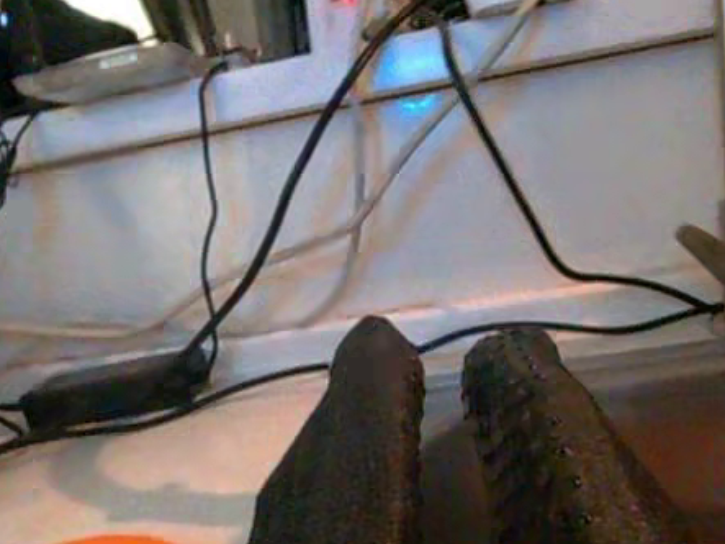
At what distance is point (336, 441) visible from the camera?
70 millimetres

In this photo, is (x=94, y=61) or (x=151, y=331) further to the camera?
(x=151, y=331)

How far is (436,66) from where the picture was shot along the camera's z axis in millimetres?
460

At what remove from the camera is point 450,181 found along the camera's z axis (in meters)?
0.486

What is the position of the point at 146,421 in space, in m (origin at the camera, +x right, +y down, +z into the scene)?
(-0.154, 0.108, 0.474)

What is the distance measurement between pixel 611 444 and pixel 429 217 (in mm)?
432

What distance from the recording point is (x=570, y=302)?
48.3 centimetres

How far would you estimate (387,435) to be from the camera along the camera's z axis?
0.233 feet

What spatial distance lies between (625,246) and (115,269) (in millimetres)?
407

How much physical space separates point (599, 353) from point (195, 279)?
1.047 ft

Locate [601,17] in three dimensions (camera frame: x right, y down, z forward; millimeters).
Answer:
(161, -171, 437)

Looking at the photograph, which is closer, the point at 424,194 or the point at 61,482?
the point at 61,482

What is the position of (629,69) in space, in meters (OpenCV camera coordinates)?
(0.187, -0.141, 0.452)

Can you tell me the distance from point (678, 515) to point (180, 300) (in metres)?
0.500

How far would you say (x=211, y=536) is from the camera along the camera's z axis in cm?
30.5

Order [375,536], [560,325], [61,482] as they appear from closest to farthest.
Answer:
[375,536]
[61,482]
[560,325]

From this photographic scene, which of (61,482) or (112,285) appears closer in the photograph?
(61,482)

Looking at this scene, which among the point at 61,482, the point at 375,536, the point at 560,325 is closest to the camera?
the point at 375,536

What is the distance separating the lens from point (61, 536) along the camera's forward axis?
33.4cm

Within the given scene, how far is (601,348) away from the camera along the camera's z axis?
45.7 cm

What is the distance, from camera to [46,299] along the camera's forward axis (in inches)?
22.38

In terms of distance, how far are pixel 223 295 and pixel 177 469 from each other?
167 mm

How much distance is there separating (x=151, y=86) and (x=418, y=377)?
0.454 m
